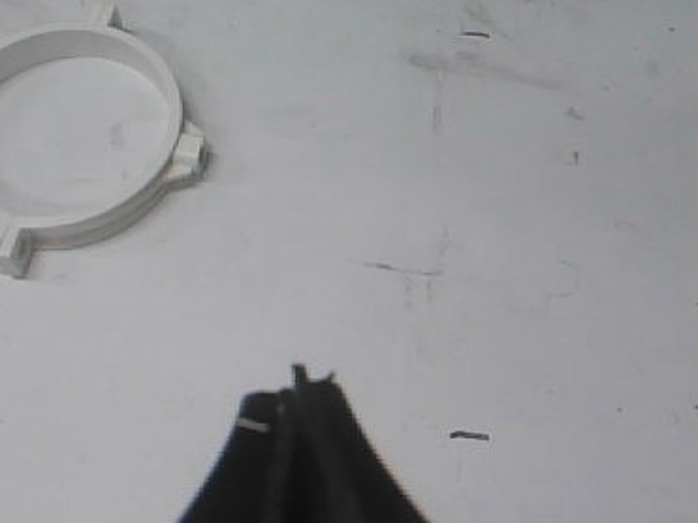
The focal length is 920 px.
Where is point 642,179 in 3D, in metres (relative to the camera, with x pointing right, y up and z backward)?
(0.137, 0.039, -0.445)

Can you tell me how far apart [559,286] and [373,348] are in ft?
0.287

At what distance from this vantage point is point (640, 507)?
0.375m

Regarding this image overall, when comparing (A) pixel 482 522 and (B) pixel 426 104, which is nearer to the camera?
(A) pixel 482 522

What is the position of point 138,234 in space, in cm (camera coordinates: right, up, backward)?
(-9.8, 1.3, -42.5)

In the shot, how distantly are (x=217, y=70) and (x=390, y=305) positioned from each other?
15.8 cm

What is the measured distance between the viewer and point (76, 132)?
452 mm

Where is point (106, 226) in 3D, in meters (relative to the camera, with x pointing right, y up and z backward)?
(-0.112, 0.016, -0.419)

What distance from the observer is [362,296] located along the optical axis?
0.413 meters

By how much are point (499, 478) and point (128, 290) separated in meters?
0.176

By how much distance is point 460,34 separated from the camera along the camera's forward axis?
0.484 metres

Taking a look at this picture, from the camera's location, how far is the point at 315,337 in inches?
15.87

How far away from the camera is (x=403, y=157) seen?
1.470ft

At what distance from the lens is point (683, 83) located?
472 mm

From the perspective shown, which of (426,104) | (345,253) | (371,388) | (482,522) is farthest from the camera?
(426,104)

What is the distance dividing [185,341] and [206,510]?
1.053 ft

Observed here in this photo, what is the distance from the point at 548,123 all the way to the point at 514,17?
6.9 centimetres

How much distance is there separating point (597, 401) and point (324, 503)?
1.068 feet

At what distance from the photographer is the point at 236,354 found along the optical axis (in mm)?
398

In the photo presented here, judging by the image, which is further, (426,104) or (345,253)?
(426,104)

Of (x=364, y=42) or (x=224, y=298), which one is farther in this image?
(x=364, y=42)

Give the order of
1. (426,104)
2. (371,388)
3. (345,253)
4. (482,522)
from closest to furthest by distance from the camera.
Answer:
(482,522) < (371,388) < (345,253) < (426,104)

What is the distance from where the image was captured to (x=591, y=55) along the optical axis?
1.572ft
